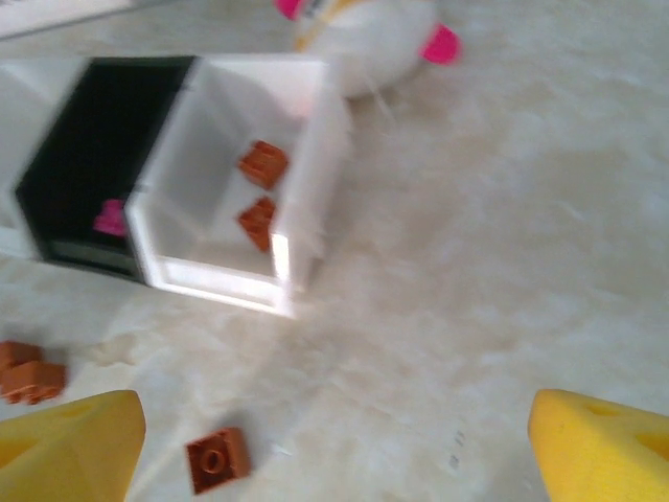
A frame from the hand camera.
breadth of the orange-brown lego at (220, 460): 0.04 m
